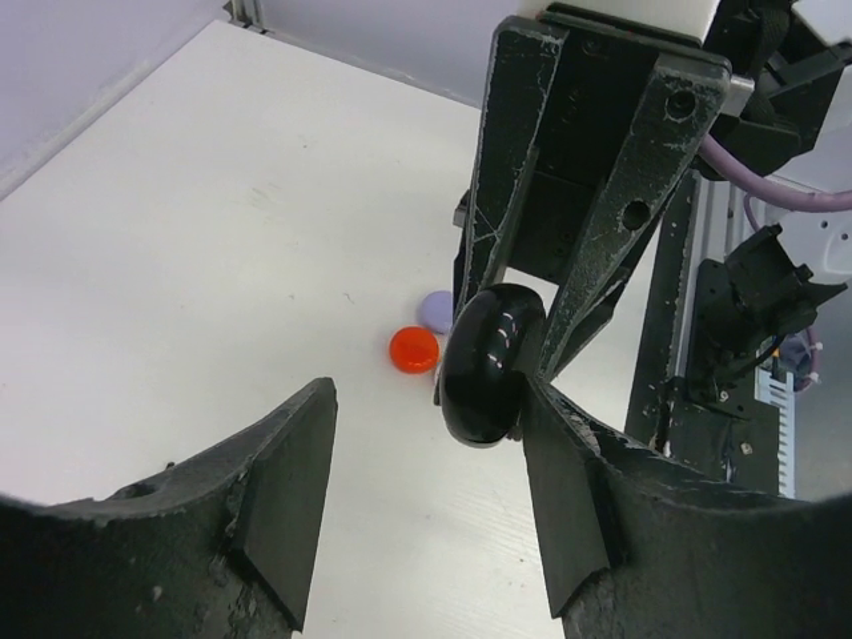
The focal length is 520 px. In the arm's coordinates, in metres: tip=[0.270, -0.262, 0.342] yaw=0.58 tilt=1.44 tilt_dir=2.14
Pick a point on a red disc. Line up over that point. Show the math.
Red disc: at (416, 352)
Spot straight below the gripper: (398, 554)
Error right in the image ≈ 0.012 m
Error up in the image ≈ 0.180 m
Image right, in the arm's axes = (cos(yaw), sin(yaw)) = (cos(0.58), sin(0.58)) = (0.836, 0.548)
Image up, in the arm's axes = (-sin(yaw), cos(yaw)) = (-0.548, 0.836)
Move = error right × image right + error up × image up = 0.012 × (0.836, 0.548) + 0.180 × (-0.548, 0.836) = (-0.089, 0.157) m
New position = tip + move = (0.270, -0.262) + (-0.089, 0.157) = (0.181, -0.105) m
Length of the move = √((-0.089)² + 0.157²) = 0.180 m
Lined up already (within 0.02 m)? 0.180 ≥ 0.02, so no
